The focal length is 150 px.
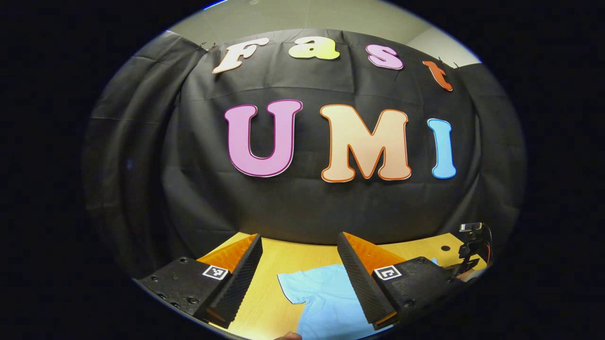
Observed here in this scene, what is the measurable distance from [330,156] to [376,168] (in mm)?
166

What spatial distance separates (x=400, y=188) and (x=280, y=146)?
463mm

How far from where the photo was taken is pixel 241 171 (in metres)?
0.523

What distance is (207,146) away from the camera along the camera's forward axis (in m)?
0.534

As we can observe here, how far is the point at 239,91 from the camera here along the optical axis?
1.699 feet

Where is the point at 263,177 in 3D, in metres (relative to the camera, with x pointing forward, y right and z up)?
(0.517, -0.137, -0.020)

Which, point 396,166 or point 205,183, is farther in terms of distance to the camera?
point 205,183

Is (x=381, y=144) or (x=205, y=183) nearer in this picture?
(x=381, y=144)

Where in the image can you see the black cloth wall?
(142,165)

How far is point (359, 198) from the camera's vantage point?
1.610ft

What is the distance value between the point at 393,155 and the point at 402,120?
0.164m

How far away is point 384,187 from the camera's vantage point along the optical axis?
1.554 feet

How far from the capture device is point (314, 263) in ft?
1.391

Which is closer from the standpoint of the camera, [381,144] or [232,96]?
[381,144]

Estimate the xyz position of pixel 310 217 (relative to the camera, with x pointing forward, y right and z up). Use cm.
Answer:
(52.5, 2.9, -18.6)

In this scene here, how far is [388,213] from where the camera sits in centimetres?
48.5

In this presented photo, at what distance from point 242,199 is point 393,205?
575 mm

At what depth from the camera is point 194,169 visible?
0.552 m

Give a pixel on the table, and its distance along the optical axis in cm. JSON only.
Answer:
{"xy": [283, 257], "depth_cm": 45.4}
